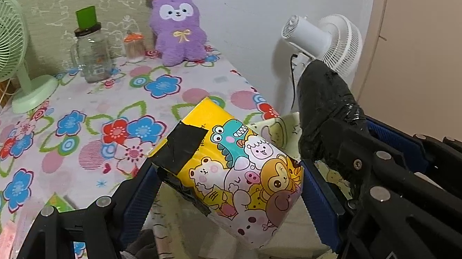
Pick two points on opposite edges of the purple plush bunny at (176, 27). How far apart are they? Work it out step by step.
Physical size: about 11.9 cm
Opposite edges: (154, 33), (199, 22)
Size in the image = sqrt((199 - 154)^2 + (33 - 22)^2) = 46 px
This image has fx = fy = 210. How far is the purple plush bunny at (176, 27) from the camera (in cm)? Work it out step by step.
Distance = focal length * physical size / size in the image = 210 * 11.9 / 46 = 54.3 cm
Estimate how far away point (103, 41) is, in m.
0.438
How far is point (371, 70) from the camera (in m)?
0.966
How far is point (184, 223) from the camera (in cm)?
20.3
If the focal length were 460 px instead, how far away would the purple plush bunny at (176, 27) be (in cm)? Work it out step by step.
Distance = focal length * physical size / size in the image = 460 * 11.9 / 46 = 119.0 cm
